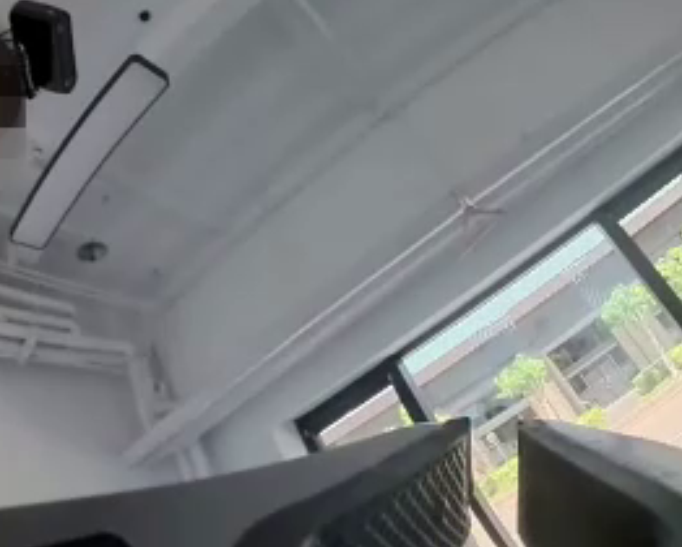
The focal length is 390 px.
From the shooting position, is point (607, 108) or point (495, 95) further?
point (495, 95)

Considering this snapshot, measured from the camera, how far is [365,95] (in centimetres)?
239.7

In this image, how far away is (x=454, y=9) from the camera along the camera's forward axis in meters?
2.12

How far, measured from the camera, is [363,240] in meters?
2.42

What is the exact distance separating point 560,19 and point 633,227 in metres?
1.47

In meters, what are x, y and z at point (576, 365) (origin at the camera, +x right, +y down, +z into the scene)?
(1.341, 0.585, 2.017)

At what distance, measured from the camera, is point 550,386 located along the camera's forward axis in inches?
82.26

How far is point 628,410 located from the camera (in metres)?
1.81

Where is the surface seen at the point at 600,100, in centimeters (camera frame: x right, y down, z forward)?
(113.4, -79.9, 141.2)

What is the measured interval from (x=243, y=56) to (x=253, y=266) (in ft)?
4.55

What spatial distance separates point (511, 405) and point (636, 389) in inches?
30.00

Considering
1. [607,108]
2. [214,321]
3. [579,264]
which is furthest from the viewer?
[214,321]

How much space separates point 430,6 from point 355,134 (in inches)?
38.13

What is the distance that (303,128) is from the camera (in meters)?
2.61

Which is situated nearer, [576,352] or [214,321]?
[576,352]

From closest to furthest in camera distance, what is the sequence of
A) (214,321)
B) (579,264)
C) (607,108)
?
(607,108)
(579,264)
(214,321)

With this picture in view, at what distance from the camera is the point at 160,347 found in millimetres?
3367

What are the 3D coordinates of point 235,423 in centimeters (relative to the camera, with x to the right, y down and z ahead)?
(-77.8, 105.0, 288.1)

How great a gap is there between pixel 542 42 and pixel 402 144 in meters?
1.13

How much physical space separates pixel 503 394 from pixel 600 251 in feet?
3.54

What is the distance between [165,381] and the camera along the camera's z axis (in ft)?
10.62

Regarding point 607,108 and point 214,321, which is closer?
point 607,108

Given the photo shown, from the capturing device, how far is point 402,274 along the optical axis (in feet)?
6.62
